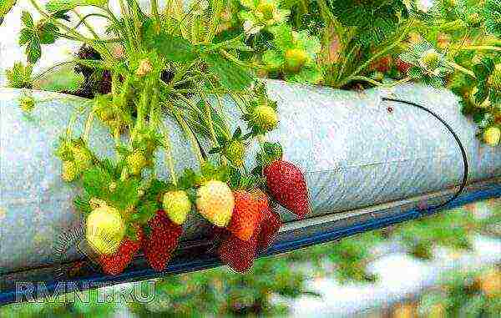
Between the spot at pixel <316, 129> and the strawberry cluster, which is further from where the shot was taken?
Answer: The spot at pixel <316, 129> sits farther back.
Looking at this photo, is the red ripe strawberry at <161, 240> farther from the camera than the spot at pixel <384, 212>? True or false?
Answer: False
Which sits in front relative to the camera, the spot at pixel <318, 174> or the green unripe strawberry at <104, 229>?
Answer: The green unripe strawberry at <104, 229> is closer to the camera.
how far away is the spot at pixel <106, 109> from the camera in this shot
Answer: The spot at pixel <106, 109> sits about 865 millimetres away.
